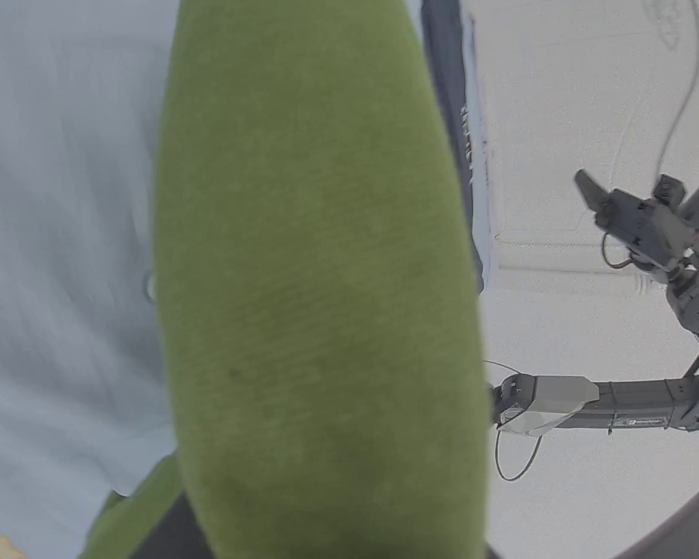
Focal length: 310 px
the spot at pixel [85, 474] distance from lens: 13.8 cm
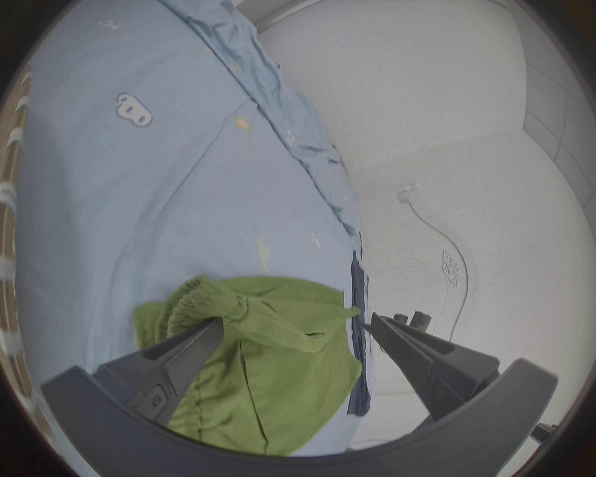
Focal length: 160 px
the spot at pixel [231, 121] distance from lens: 22.3 cm
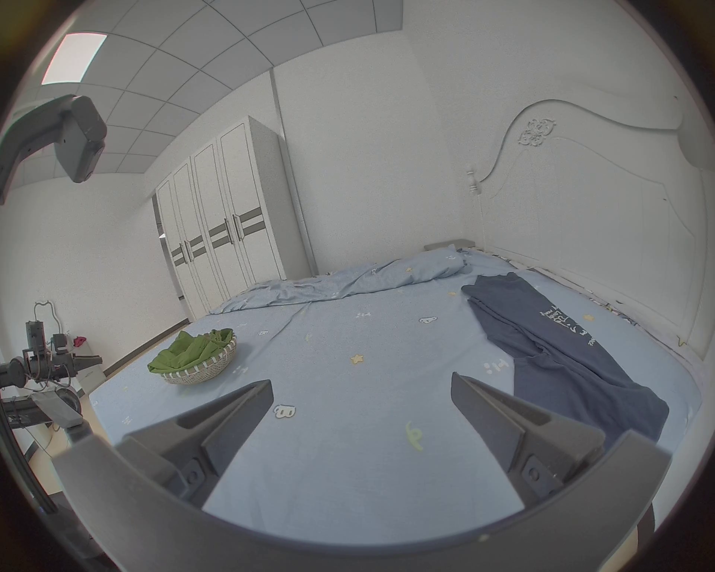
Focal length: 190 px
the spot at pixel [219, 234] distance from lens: 156.1 cm
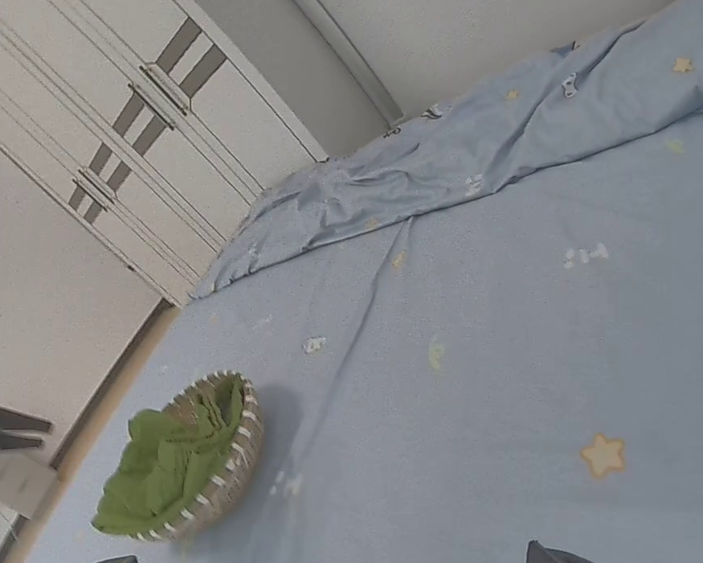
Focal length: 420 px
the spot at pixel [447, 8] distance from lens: 139.9 cm
